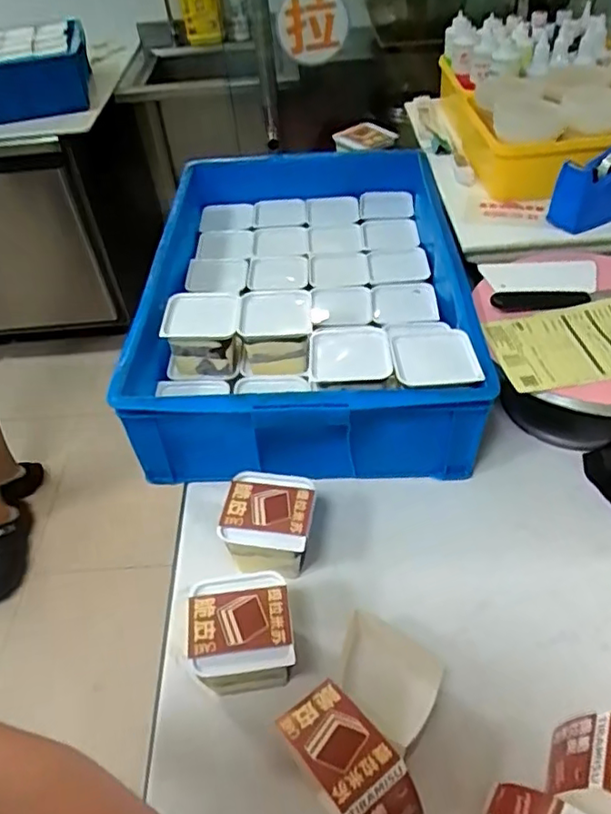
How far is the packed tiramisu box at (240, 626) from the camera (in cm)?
59.5
